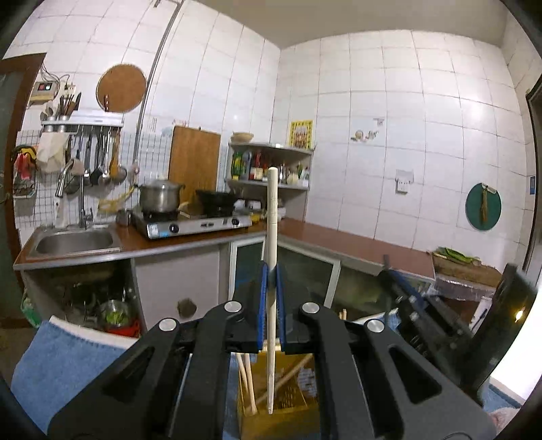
Need the closer of point (124, 310) and point (147, 163) to the camera.
point (124, 310)

Locate a pale wooden chopstick and estimate the distance from the camera (m).
(272, 217), 0.12 m

Depth check: which is nearer the camera, point (151, 150) or point (354, 157)?
point (151, 150)

Estimate the camera's range to the pot seen at (162, 197). Report lengths in m. Digits only.
1.01

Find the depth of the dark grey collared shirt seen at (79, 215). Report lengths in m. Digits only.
dark grey collared shirt not found

